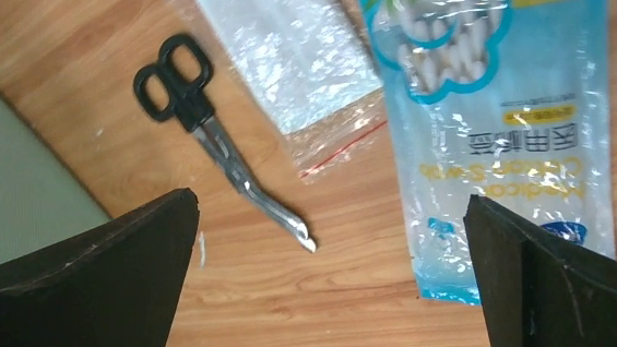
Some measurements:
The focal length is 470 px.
Tell me if the tool tip is pointed at the packet at pixel (483, 1) with no more than 3 cm of miss.
=> no
How far forward until the jaws are level with the packet at pixel (483, 1) (cm)?
=> Measured along the approach axis, the fingertips are short of the packet at pixel (483, 1) by 7.5 cm.
From the wrist camera view, how far is the scissors at pixel (190, 107) from the fingertips (cm)?
=> Measured from the fingertips, the scissors at pixel (190, 107) is 15.0 cm away.
